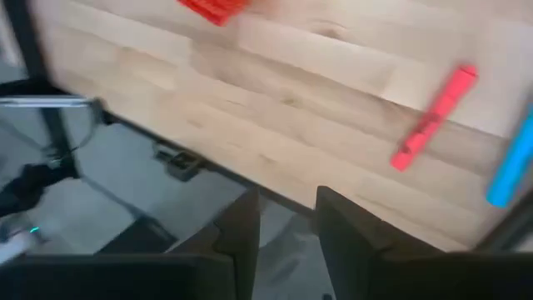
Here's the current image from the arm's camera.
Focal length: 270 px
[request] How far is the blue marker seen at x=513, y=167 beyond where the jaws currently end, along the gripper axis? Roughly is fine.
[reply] approx. 14 centimetres
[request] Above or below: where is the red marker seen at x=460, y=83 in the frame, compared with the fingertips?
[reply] above
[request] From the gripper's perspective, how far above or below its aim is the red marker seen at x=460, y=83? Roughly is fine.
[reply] up 3 centimetres
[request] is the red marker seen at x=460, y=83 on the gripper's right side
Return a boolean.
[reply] true
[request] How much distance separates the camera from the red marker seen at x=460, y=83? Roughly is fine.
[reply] approx. 25 centimetres
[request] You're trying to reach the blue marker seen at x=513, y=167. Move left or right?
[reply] right
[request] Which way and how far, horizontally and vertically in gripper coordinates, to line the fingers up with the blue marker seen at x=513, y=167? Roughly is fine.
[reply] right 23 centimetres, down 5 centimetres
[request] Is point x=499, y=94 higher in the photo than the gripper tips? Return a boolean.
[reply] true
